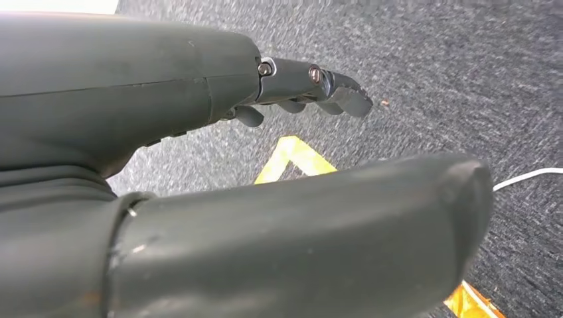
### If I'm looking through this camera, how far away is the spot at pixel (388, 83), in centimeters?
59.2

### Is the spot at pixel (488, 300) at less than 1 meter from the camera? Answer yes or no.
Yes

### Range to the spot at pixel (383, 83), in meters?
0.597

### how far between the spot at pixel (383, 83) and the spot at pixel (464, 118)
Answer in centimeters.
16.7

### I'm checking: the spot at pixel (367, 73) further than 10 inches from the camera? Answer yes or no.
Yes

